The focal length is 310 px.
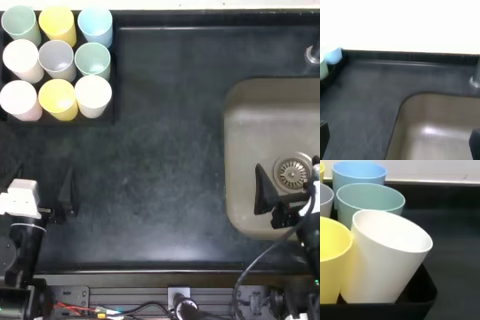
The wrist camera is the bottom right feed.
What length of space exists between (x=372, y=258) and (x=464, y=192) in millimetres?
322

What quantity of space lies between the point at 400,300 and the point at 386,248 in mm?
98

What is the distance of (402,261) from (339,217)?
118 mm

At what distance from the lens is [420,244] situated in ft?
0.937

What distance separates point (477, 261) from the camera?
432mm

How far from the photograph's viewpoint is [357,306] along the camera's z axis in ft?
0.849

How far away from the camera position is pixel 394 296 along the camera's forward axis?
28.4 centimetres

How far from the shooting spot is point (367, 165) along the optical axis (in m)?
0.441

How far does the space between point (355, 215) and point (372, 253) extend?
0.042 meters

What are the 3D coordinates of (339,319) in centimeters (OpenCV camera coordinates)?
(-5.3, 7.0, 26.5)

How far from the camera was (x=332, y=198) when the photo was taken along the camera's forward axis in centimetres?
33.0

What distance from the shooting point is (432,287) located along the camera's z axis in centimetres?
29.8

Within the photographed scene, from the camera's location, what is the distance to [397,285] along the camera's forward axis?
0.271m

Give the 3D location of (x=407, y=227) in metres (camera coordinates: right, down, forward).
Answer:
(0.006, -0.012, 0.301)

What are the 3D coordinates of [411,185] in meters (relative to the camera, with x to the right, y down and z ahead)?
(0.015, -0.085, 0.503)

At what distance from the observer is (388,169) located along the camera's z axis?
0.492 meters

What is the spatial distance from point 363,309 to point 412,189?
11.20 inches
